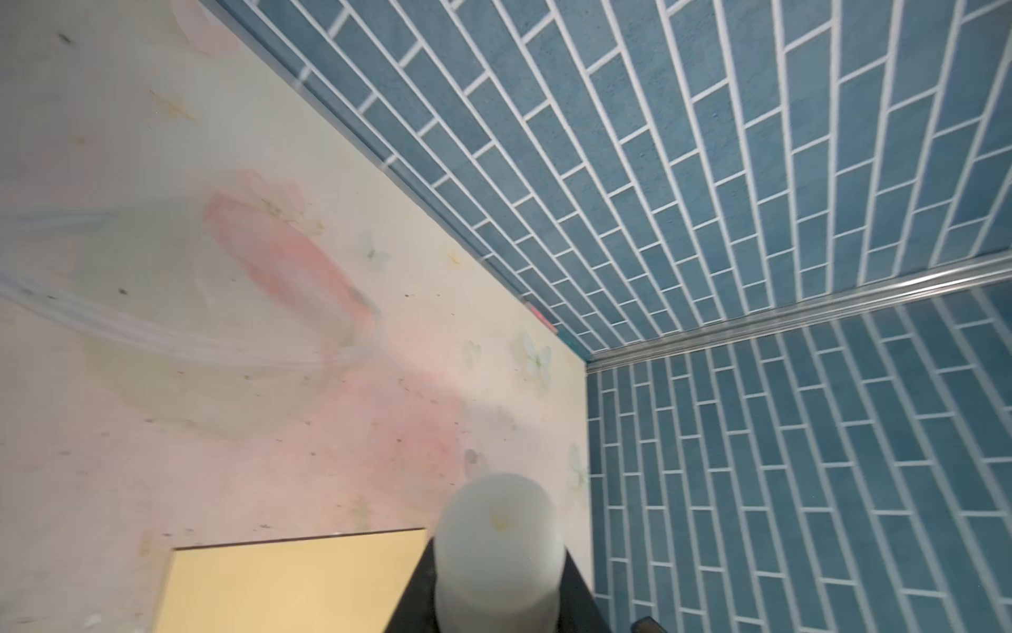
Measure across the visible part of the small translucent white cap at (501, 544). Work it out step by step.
Physical size ≈ 2.4 cm
Edges: (435, 534), (565, 555)
Size in the image = √((565 - 435)² + (555 - 534)²) = 132 px
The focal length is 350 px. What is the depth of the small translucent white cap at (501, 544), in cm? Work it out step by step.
Depth = focal length × physical size / size in the image = 350 × 2.4 / 132 = 6.4 cm
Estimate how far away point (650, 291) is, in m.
0.678
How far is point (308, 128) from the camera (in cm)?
39.7
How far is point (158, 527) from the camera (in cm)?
23.7
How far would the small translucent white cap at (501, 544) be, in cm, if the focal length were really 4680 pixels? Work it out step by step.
Depth = focal length × physical size / size in the image = 4680 × 2.4 / 132 = 85.1 cm
